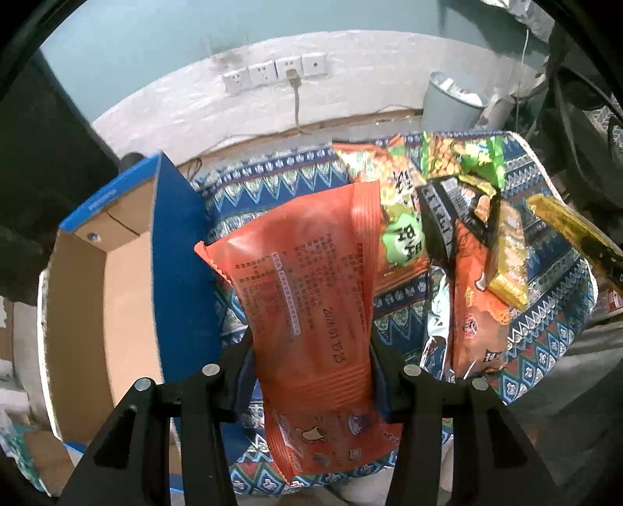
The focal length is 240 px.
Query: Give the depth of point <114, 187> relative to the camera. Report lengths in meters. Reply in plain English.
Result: Relative to the camera, point <114, 187> sits at a depth of 0.200 m.
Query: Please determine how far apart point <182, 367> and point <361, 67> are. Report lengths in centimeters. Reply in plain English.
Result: As the crow flies, point <182, 367> to point <361, 67> is 93.5 cm.
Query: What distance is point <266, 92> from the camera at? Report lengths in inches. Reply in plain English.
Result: Point <266, 92> is at a depth of 25.6 in.
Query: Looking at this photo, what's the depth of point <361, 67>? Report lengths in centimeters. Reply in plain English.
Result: The camera sees point <361, 67> at a depth of 61.6 cm.
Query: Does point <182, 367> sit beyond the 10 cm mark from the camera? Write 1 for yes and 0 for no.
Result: 1
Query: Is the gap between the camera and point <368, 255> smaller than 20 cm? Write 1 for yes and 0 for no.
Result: 1
